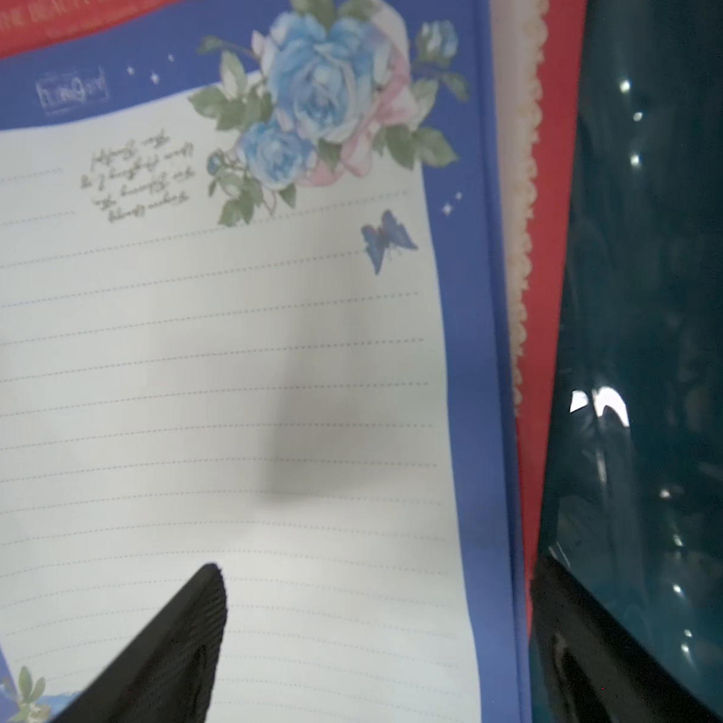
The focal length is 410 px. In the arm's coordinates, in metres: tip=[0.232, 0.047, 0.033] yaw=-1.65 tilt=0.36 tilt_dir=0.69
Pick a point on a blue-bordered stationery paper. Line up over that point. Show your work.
Blue-bordered stationery paper: pixel (156, 234)
Going straight down, the gripper lands at: (388, 550)
Gap right in the picture ≈ -0.058 m
Gap up in the picture ≈ 0.075 m
Picture right, in the arm's axes = (cos(yaw), sin(yaw)) = (cos(-1.65), sin(-1.65)) = (-0.079, -0.997)
Picture up, in the arm's axes = (-sin(yaw), cos(yaw)) = (0.997, -0.079)
Move = gap right · picture right + gap up · picture up = -0.058 · (-0.079, -0.997) + 0.075 · (0.997, -0.079) = (0.079, 0.052) m
Goal = tip + move = (0.232, 0.047) + (0.079, 0.052) = (0.311, 0.099) m
Distance to move = √(0.079² + 0.052²) = 0.095 m
Lined up before moving (within 0.02 m)? 0.095 ≥ 0.02, so no
